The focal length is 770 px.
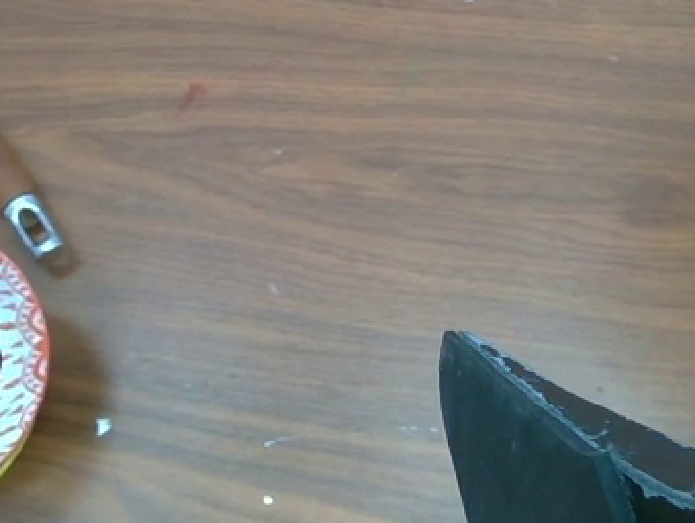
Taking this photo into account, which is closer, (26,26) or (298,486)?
(298,486)

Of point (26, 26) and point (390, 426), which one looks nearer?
point (390, 426)

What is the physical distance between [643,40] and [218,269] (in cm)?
27.8

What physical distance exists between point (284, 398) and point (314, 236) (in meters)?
0.09

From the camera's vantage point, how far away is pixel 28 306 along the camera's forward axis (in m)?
0.31

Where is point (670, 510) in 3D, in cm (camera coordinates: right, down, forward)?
(2.9, 2.3, 7.4)

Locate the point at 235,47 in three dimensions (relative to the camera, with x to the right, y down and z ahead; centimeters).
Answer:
(-6.6, -12.5, 43.9)

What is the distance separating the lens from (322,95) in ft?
1.42

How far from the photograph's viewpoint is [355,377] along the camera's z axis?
38.1 cm

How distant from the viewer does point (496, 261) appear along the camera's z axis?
1.330 feet

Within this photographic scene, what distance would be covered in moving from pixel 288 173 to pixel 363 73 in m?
0.08

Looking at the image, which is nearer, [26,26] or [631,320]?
[631,320]

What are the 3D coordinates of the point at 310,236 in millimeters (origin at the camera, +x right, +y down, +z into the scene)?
(-20, -14, 404)

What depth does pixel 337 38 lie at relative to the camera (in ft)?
1.46

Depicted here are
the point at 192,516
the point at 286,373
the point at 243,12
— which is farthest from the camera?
the point at 243,12

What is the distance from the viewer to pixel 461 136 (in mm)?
428

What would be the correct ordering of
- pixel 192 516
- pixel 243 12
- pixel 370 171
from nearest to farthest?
pixel 192 516, pixel 370 171, pixel 243 12

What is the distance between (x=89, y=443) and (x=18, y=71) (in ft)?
0.73

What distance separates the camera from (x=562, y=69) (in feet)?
1.46

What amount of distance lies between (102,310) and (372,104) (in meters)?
0.19

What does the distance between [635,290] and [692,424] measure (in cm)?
6.8

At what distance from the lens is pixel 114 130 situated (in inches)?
16.43

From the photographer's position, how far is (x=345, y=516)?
360mm
